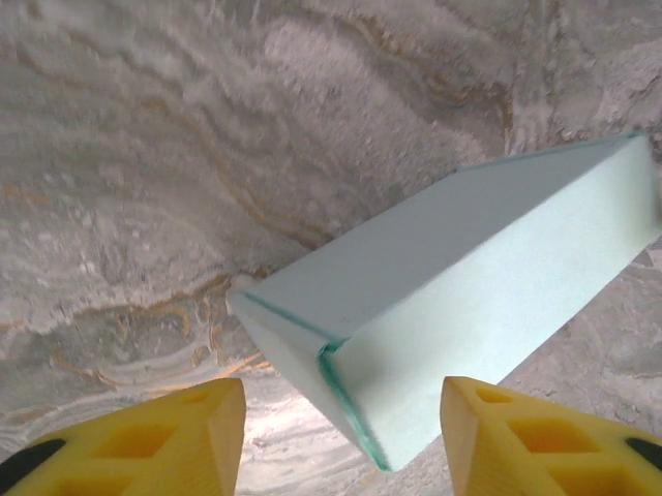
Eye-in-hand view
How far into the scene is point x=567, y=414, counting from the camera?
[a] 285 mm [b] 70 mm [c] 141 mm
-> b
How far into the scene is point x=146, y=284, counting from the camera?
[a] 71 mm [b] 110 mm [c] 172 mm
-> c
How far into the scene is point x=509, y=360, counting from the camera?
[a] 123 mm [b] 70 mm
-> a
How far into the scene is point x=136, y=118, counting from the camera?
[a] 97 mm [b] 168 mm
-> b
